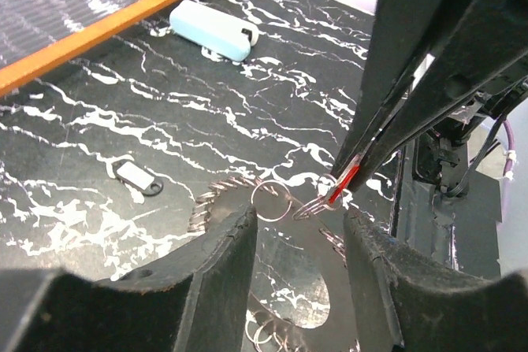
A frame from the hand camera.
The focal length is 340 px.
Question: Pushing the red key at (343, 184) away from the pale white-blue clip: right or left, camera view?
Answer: right

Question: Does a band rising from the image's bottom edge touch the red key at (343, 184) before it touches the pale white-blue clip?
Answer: yes

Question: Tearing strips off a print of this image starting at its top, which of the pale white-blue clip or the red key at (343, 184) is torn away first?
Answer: the pale white-blue clip

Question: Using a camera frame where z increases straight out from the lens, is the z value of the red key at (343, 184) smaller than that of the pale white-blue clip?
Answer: yes

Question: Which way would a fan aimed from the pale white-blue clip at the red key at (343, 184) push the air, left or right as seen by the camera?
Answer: right

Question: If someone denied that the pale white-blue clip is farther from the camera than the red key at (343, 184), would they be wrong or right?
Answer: wrong

